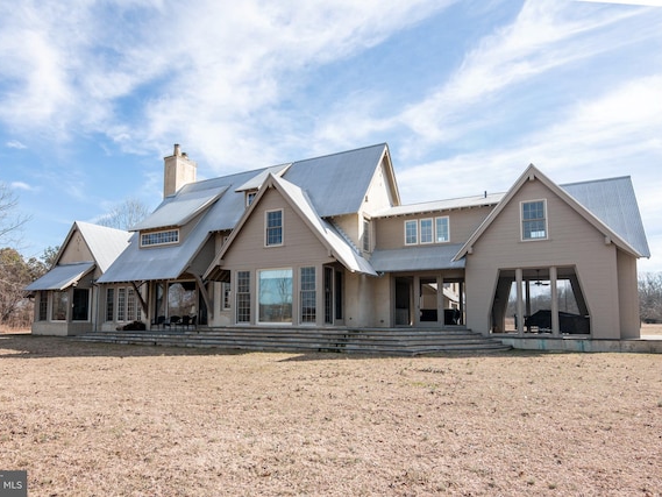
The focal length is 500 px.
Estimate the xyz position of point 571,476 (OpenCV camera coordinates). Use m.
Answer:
(2.48, 2.36, 5.24)

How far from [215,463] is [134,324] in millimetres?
21890

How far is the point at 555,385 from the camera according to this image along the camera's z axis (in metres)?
10.3

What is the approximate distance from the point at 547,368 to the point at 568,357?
290 centimetres

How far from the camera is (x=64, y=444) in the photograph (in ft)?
20.6

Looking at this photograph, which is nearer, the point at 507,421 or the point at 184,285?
the point at 507,421

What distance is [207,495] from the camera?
4.72 metres

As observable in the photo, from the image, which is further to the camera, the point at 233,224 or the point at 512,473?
the point at 233,224

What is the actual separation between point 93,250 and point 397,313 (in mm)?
18354

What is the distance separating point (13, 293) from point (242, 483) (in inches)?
1703

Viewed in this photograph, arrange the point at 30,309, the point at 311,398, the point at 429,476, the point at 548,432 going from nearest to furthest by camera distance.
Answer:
the point at 429,476 → the point at 548,432 → the point at 311,398 → the point at 30,309

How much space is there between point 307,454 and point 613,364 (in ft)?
36.3

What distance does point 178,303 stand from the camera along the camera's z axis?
86.9ft

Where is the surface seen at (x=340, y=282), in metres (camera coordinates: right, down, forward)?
(0.40, 1.48, 21.92)

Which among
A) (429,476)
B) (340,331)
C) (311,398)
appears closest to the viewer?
(429,476)

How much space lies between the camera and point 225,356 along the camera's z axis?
16138 millimetres

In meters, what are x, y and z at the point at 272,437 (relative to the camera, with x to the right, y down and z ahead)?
(-0.77, 2.50, 6.62)

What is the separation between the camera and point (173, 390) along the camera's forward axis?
32.5 ft

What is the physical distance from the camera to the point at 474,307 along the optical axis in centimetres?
1974

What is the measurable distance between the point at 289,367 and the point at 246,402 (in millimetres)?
4596

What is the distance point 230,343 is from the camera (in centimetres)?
1955

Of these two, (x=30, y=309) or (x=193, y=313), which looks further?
(x=30, y=309)

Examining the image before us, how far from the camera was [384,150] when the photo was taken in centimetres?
2544
